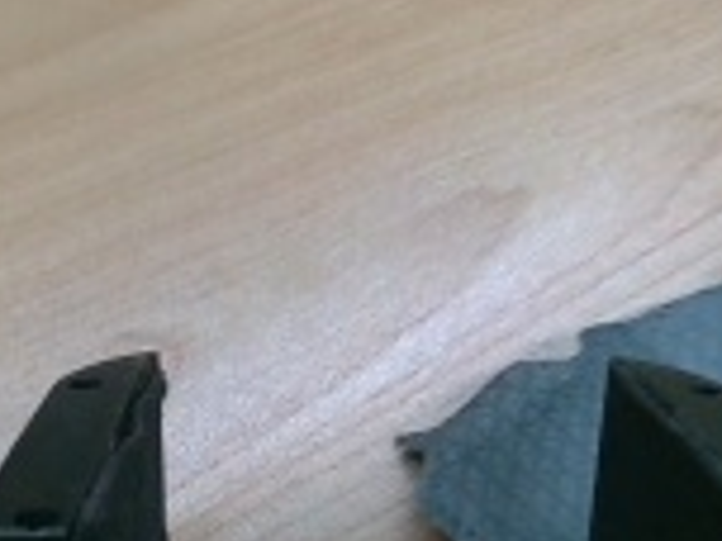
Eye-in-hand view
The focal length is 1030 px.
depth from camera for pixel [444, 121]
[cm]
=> 14.9 centimetres
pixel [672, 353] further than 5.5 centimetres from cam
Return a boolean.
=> True
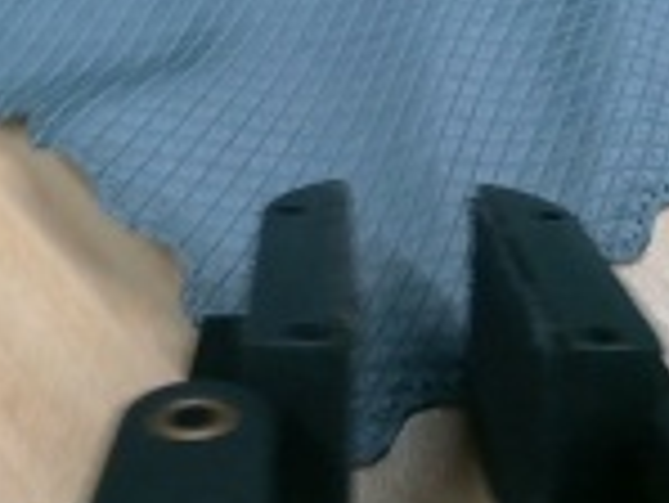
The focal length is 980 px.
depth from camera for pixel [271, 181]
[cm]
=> 11.3 centimetres
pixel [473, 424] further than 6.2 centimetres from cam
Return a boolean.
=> True
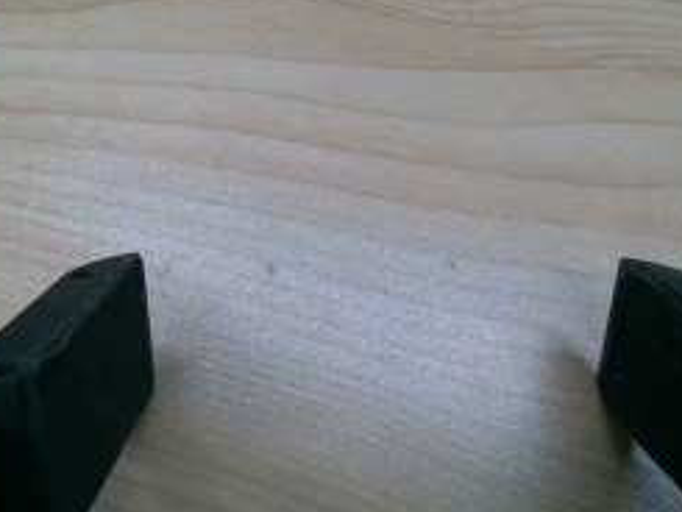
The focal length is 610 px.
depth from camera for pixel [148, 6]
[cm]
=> 14.6 centimetres
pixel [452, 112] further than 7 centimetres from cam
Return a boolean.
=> True
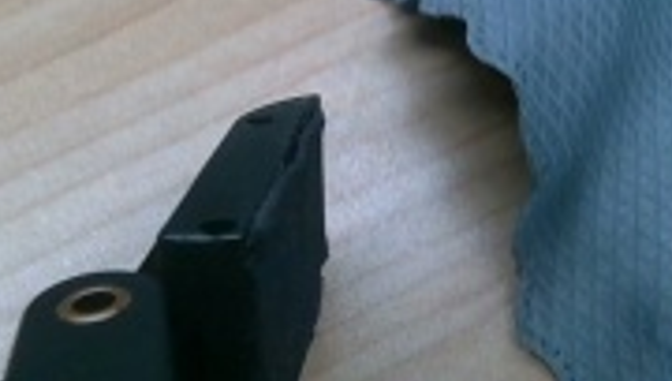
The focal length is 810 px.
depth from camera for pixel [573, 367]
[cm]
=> 9.3 centimetres
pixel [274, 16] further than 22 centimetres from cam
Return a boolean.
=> False
